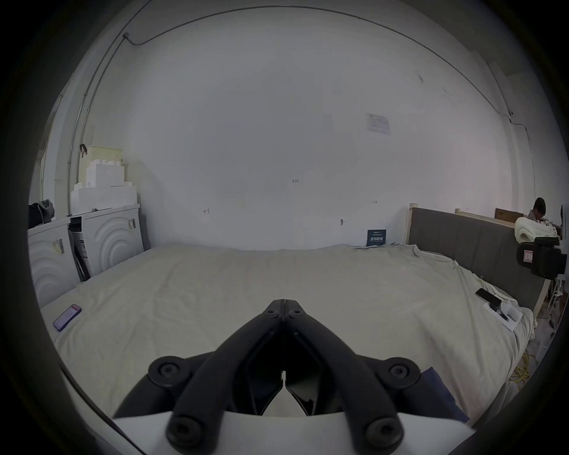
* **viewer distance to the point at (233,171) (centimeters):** 109
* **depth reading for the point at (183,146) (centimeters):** 104
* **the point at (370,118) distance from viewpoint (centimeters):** 103
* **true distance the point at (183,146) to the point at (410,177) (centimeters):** 184
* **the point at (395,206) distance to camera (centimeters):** 116
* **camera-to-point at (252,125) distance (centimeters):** 103
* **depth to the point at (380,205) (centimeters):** 116
